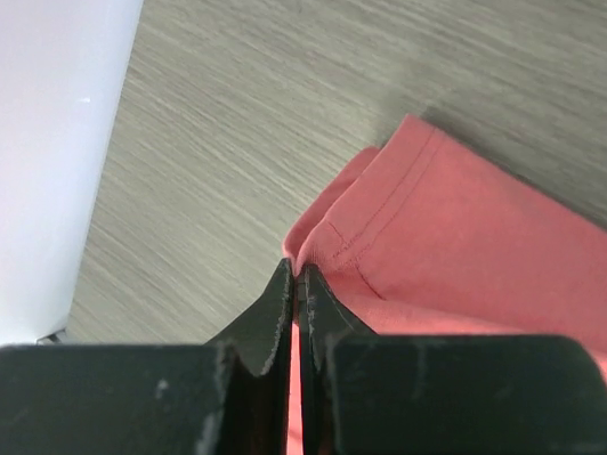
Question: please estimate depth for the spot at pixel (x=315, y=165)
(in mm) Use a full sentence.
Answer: The distance between the lens and the spot at pixel (x=315, y=165) is 285 millimeters.

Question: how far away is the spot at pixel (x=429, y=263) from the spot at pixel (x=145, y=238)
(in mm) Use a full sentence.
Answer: The actual distance between the spot at pixel (x=145, y=238) and the spot at pixel (x=429, y=263) is close to 236 millimeters.

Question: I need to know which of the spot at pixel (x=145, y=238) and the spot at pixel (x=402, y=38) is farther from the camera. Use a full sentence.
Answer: Of the spot at pixel (x=145, y=238) and the spot at pixel (x=402, y=38), the camera is farther from the spot at pixel (x=145, y=238).

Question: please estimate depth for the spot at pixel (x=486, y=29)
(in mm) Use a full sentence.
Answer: In this image, the depth of the spot at pixel (x=486, y=29) is roughly 222 millimeters.

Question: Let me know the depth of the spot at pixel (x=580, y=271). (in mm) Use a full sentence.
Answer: The depth of the spot at pixel (x=580, y=271) is 223 millimeters.

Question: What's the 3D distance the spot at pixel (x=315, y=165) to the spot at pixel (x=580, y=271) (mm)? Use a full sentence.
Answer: distance from the spot at pixel (x=315, y=165) to the spot at pixel (x=580, y=271) is roughly 158 millimeters

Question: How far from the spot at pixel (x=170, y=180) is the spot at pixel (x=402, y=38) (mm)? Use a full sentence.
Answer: The straight-line distance between the spot at pixel (x=402, y=38) and the spot at pixel (x=170, y=180) is 199 millimeters.

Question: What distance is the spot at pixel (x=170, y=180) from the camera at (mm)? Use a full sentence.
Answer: The depth of the spot at pixel (x=170, y=180) is 344 millimeters.

